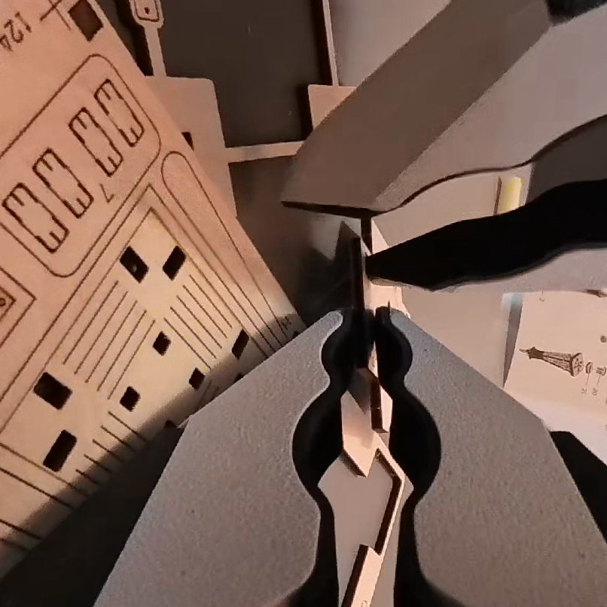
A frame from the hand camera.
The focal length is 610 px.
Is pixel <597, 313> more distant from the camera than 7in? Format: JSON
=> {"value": true}
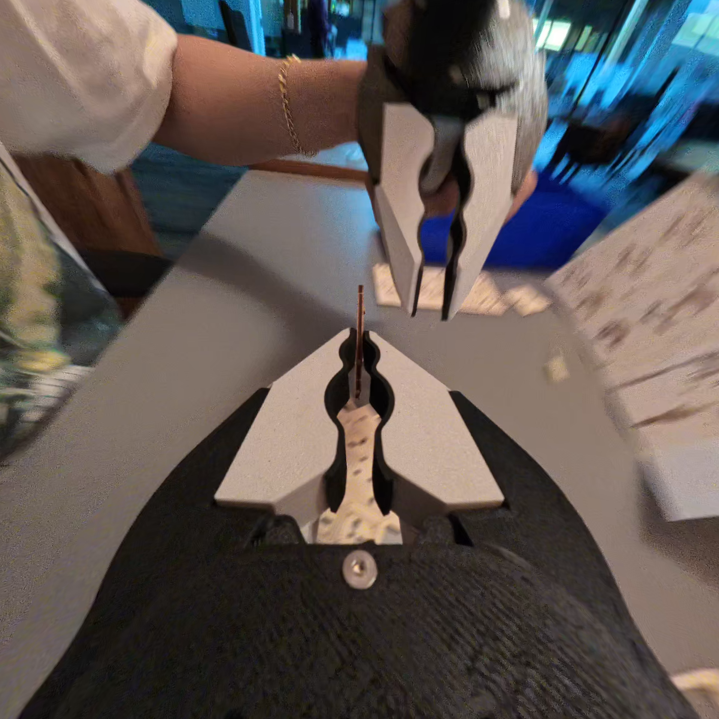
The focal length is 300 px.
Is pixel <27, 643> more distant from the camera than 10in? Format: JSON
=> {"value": false}
